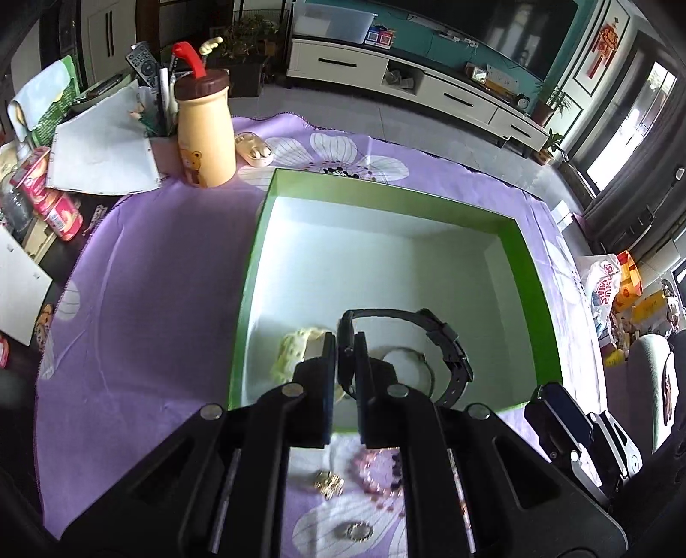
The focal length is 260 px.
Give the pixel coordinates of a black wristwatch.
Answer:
[445, 343]

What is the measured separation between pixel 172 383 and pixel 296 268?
160mm

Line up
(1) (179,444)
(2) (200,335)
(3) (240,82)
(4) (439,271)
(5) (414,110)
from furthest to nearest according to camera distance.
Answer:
(5) (414,110)
(3) (240,82)
(4) (439,271)
(2) (200,335)
(1) (179,444)

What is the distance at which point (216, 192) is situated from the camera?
0.284 m

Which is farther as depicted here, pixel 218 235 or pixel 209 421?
pixel 218 235

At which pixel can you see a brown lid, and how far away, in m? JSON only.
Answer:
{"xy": [203, 86], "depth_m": 0.183}

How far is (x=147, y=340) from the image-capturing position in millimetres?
184

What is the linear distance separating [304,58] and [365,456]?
1.786 m

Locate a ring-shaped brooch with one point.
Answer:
[355,529]

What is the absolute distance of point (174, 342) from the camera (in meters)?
0.191

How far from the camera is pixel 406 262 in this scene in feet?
0.934

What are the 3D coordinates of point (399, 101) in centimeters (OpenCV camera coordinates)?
(38.1, -114.9, 148.2)

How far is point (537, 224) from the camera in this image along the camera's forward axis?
1.352 ft

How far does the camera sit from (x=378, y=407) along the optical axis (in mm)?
75

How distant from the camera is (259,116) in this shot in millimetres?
1183

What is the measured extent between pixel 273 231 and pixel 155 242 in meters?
0.137

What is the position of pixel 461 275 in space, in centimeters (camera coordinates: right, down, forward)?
(14.1, 0.4, 29.3)

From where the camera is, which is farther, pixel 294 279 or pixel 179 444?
pixel 294 279

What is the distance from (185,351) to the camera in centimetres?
19.0

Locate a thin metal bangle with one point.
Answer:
(422, 365)

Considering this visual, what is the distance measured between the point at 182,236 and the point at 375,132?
51.71 inches
